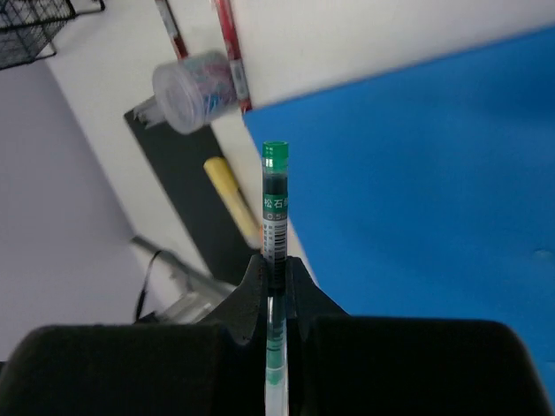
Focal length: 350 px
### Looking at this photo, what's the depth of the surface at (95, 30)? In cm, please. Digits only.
44.6

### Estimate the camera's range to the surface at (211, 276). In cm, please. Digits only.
61.7

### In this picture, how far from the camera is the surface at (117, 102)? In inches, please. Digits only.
20.2

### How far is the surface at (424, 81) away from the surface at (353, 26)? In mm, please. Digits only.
58

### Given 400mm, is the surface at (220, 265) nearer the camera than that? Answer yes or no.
no

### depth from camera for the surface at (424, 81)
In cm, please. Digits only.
18.8

